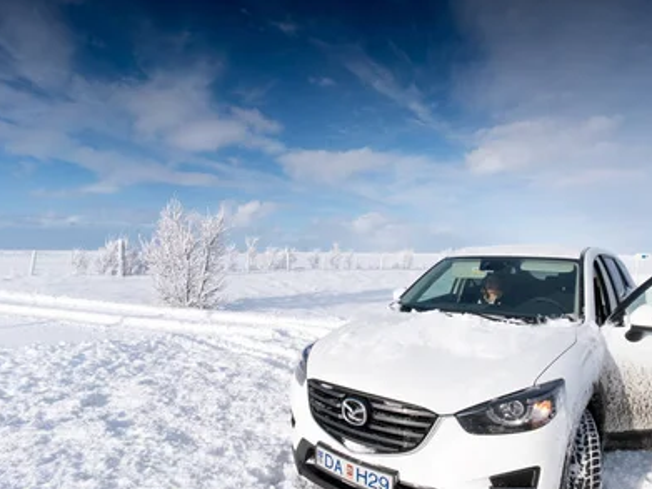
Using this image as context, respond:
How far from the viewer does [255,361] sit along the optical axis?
6.04 m

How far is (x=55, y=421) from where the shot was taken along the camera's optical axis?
3.96 meters

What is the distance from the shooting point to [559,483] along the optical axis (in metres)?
1.92

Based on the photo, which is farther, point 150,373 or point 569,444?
point 150,373

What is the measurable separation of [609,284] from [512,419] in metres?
2.16

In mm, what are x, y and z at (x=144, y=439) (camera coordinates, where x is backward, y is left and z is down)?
(-3610, 1403, 1551)

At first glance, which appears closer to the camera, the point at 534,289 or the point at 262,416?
the point at 534,289

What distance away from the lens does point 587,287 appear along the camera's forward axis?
118 inches

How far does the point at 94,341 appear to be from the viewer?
695cm

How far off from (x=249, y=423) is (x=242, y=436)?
281mm

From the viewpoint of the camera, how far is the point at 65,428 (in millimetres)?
3824

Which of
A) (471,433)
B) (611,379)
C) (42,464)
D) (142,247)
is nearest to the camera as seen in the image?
(471,433)

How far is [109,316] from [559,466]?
9.24 metres

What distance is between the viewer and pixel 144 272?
900 inches

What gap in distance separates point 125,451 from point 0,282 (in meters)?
15.5

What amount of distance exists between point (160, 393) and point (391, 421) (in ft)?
10.9

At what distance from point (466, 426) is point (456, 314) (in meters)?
1.22

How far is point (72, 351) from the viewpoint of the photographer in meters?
6.31

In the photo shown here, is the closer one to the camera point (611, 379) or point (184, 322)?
point (611, 379)

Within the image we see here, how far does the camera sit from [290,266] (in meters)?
29.9

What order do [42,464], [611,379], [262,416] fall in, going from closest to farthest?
[611,379]
[42,464]
[262,416]

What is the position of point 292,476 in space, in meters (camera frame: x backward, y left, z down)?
(-2.99, 0.22, 1.60)

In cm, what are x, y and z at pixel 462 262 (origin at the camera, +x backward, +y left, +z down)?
(-398, -128, 18)
